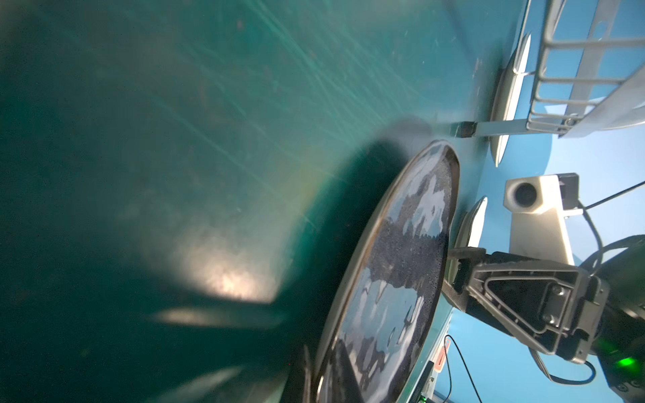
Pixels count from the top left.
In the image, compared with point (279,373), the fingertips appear higher.
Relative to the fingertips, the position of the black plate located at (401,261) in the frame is higher.
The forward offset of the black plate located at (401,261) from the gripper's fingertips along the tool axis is 2 in.
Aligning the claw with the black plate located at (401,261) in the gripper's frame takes 2 in right and 0 in up.
